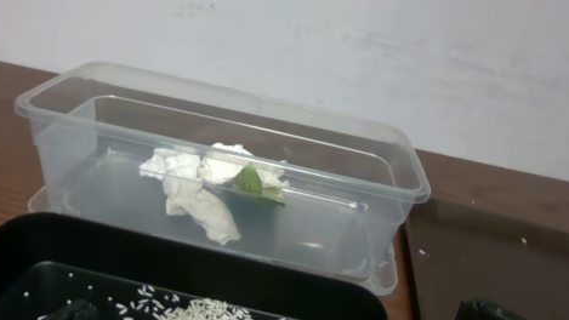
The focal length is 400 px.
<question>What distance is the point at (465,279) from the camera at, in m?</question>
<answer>0.372 m, roughly.</answer>
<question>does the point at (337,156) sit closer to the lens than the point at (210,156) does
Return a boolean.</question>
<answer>false</answer>
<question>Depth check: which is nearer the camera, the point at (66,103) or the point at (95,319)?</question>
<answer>Pretty sure it's the point at (95,319).</answer>
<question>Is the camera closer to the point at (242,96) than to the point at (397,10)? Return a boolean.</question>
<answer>true</answer>
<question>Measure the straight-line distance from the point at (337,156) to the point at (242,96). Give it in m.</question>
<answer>approx 0.118 m</answer>
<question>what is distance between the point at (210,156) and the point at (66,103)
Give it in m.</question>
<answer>I'd say 0.157 m.</answer>
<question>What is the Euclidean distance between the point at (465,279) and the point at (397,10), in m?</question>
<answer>Close to 0.364 m.</answer>
